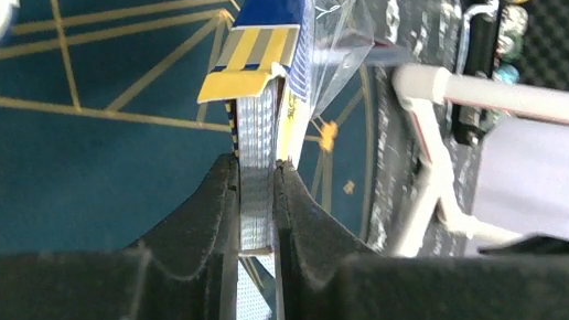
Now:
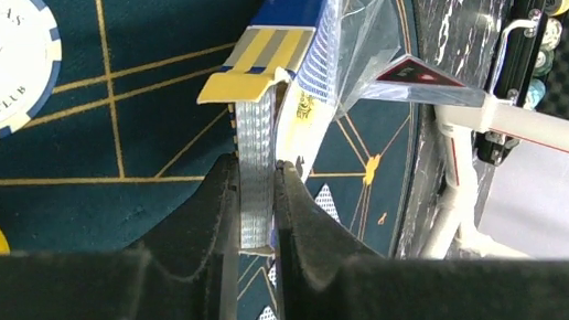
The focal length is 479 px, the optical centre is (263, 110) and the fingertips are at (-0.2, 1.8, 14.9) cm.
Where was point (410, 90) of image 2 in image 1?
[359, 58]
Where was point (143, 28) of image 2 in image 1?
out of view
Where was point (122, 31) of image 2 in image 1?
out of view
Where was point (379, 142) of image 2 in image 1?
[333, 110]
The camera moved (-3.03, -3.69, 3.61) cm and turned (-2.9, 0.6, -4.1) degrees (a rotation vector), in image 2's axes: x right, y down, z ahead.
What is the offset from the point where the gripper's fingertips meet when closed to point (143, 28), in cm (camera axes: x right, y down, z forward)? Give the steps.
Match in image 1: out of view, so can't triangulate
Depth by eye ≈ 14.2 cm
Right of the camera = (x - centre x) × depth / focal length = (143 - 263) × 14.2 / 479 = -3.6 cm
Down from the camera = (y - centre y) × depth / focal length = (28 - 110) × 14.2 / 479 = -2.4 cm
From the fingertips = (right, down, depth) - fingertips = (-3.6, -2.4, 14.2) - (-0.2, 1.8, 14.9) = (-3.4, -4.2, -0.7) cm
Between the fingers? no
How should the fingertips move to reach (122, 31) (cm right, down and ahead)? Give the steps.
Match in image 1: out of view, so can't triangulate
Depth by eye ≈ 13.6 cm
Right of the camera = (x - centre x) × depth / focal length = (122 - 263) × 13.6 / 479 = -4.0 cm
Down from the camera = (y - centre y) × depth / focal length = (31 - 110) × 13.6 / 479 = -2.2 cm
From the fingertips = (right, down, depth) - fingertips = (-4.0, -2.2, 13.6) - (-0.2, 1.8, 14.9) = (-3.8, -4.0, -1.3) cm
Between the fingers? no
